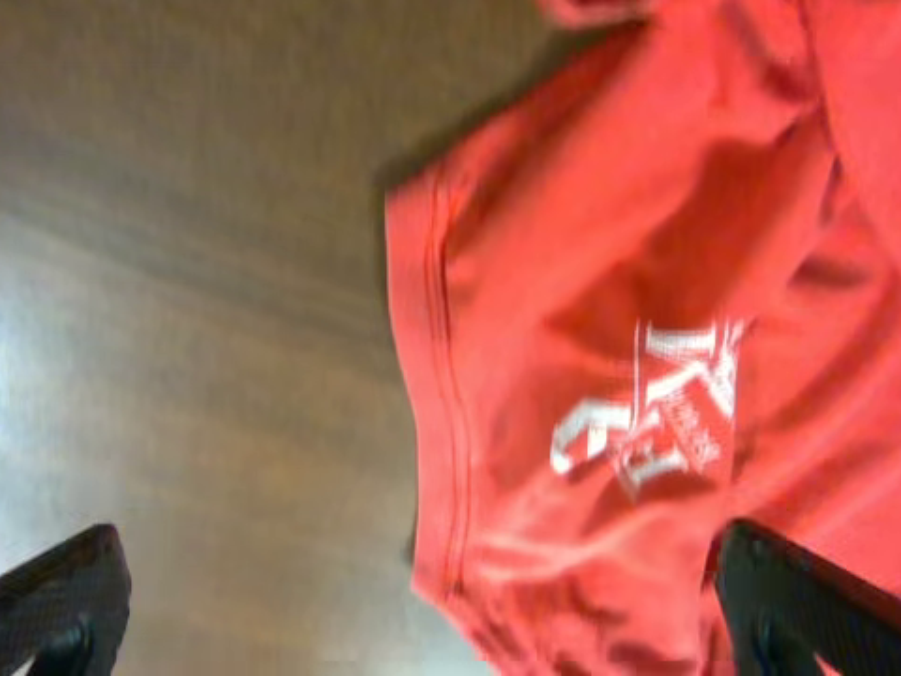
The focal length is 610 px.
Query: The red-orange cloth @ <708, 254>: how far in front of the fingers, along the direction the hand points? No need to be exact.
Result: That'd be 16 centimetres.
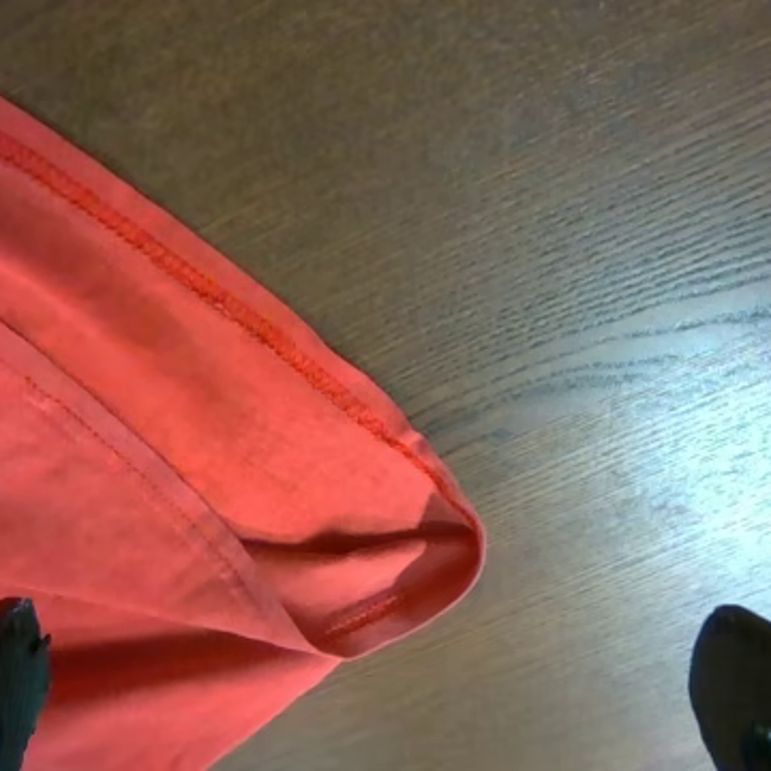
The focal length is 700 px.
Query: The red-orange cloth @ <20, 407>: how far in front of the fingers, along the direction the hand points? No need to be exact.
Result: That'd be 12 centimetres.
